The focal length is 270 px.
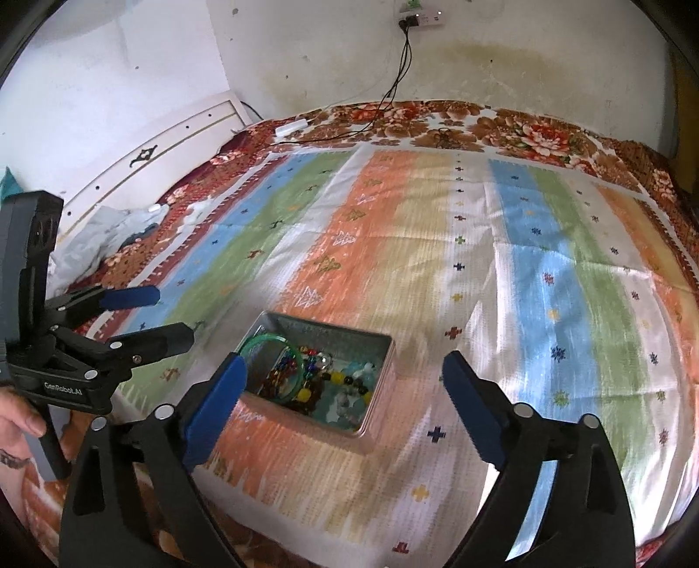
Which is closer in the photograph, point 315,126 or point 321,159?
point 321,159

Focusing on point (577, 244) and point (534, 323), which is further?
point (577, 244)

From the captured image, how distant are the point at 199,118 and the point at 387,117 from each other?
2.776 feet

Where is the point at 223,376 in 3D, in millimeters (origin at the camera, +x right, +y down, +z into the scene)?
(-48, 34, 91)

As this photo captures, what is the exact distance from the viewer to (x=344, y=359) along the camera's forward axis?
274mm

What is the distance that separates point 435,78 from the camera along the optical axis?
75.2 centimetres

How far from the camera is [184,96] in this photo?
2.707 feet

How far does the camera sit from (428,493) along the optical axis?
165mm

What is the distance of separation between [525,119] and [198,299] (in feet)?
3.570

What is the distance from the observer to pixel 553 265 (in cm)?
31.4

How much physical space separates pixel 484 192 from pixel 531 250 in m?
0.195

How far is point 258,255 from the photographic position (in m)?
0.441

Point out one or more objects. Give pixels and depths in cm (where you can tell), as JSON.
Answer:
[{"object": "white charger", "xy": [290, 126], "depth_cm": 98.4}, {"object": "silver metal tin", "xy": [325, 327], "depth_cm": 24.3}, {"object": "green bangle", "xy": [271, 335]}]

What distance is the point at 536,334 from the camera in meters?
0.258

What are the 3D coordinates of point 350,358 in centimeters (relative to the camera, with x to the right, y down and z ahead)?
(0.2, 7.4, 26.7)

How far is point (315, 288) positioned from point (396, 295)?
113 mm

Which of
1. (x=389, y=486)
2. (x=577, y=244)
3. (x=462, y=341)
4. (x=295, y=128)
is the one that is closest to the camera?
(x=389, y=486)

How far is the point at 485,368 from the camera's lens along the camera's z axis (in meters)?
0.236
